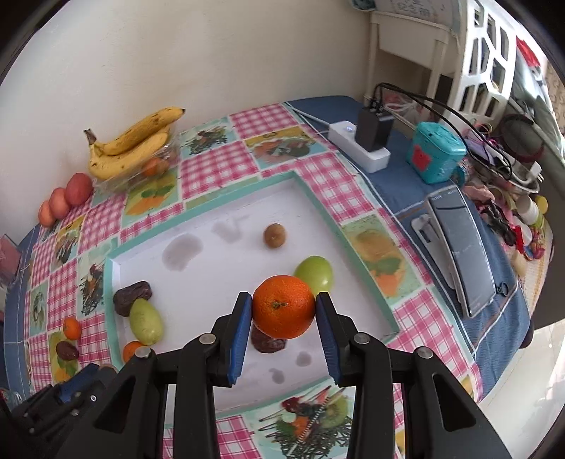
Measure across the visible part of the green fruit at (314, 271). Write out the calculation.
Real size ≈ 3.6 cm
Edge pixels: (303, 260), (330, 288)
Apparent size = √((330 − 303)² + (288 − 260)²) = 39 px
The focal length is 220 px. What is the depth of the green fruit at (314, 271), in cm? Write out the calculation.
Depth = focal length × real size / apparent size = 220 × 3.6 / 39 = 20.3 cm
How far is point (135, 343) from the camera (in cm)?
17.3
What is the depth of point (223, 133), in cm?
38.7
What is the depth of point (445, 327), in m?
0.179
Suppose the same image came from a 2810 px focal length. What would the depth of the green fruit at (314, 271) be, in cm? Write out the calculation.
Depth = focal length × real size / apparent size = 2810 × 3.6 / 39 = 259.4 cm
